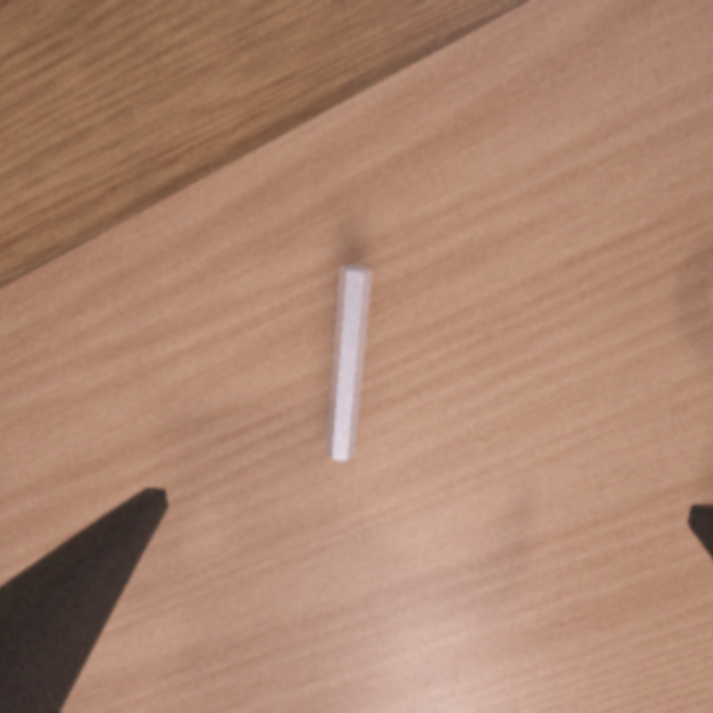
- fingertip closer (the driver bit or the point at (x=539, y=710)): the driver bit
- the point at (x=680, y=660) distance from fingertips: 17.2 centimetres
